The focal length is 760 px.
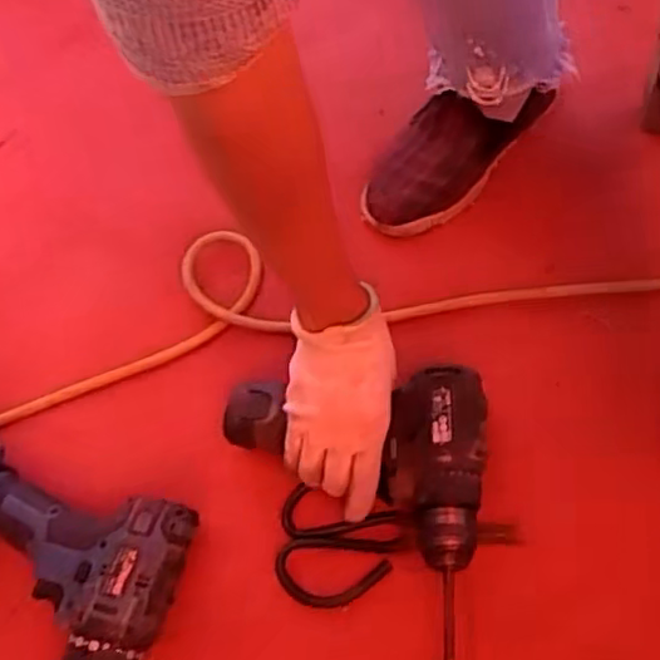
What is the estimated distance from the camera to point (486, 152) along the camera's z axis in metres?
0.660

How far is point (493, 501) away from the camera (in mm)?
558

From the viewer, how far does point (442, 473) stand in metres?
0.527

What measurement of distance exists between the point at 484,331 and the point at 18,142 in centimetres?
53.8

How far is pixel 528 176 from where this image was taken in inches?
27.32

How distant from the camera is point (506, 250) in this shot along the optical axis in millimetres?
658

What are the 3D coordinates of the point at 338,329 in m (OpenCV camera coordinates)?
(0.008, -0.002, 0.491)

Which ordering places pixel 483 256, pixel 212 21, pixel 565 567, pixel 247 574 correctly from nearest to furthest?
pixel 212 21 < pixel 565 567 < pixel 247 574 < pixel 483 256

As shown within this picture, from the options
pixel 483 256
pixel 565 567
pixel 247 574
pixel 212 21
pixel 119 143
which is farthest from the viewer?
pixel 119 143

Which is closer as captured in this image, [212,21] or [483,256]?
[212,21]

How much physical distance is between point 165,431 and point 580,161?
0.445 m

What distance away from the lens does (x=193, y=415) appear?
64.7 centimetres

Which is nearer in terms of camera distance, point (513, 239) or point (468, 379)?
point (468, 379)

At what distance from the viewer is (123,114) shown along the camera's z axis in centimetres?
84.9

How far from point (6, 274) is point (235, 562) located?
39.7 cm

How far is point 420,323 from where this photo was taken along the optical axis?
0.625 m

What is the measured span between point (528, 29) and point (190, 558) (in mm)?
467

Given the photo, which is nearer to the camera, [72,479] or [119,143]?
[72,479]

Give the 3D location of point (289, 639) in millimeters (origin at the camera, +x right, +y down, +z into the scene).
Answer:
(-23, 212, 555)

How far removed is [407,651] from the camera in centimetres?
52.1

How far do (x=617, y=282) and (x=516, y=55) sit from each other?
21.2cm

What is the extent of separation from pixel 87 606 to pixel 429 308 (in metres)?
0.323

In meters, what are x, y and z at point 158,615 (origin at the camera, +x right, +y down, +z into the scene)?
(-0.110, 0.191, 0.558)
